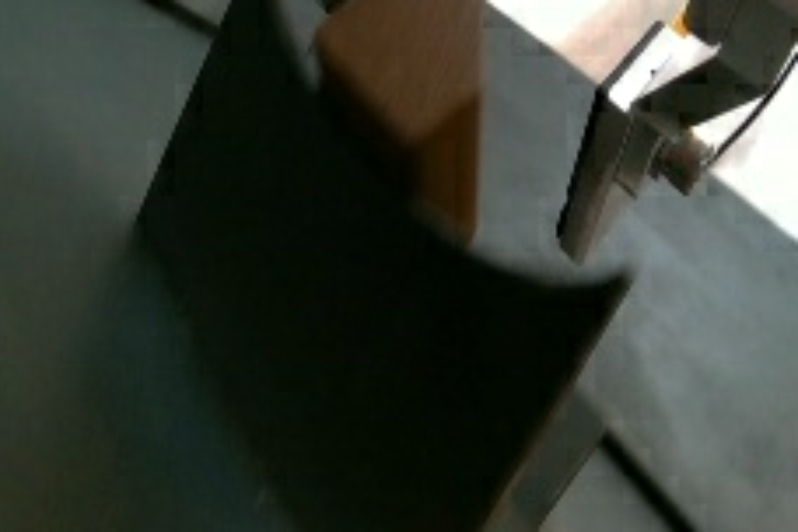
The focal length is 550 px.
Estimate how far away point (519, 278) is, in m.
0.10
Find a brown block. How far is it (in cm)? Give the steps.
Position in the image: (400, 71)
Opposite edges: (335, 109), (478, 113)
Span in pixels = sqrt((478 - 335)^2 + (113 - 109)^2) = 143 px
Physical span ≈ 3.3 cm
Distance from the camera = focal length * physical span / span in pixels = 550 * 3.3 / 143 = 12.7 cm
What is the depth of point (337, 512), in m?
0.12
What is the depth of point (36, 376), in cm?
10.3
